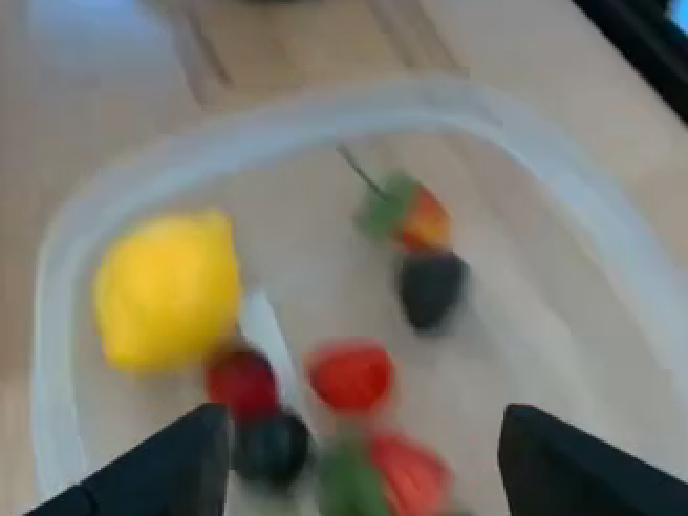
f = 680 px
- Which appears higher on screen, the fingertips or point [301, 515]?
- The fingertips.
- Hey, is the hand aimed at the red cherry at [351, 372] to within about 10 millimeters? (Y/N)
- N
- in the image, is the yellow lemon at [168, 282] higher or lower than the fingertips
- Higher.
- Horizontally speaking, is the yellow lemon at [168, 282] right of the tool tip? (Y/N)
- N
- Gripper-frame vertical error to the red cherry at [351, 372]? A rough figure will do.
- Down 27 millimeters.
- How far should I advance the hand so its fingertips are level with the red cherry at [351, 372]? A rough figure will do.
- About 85 millimeters.
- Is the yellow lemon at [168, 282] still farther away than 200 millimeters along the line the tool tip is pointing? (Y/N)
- N
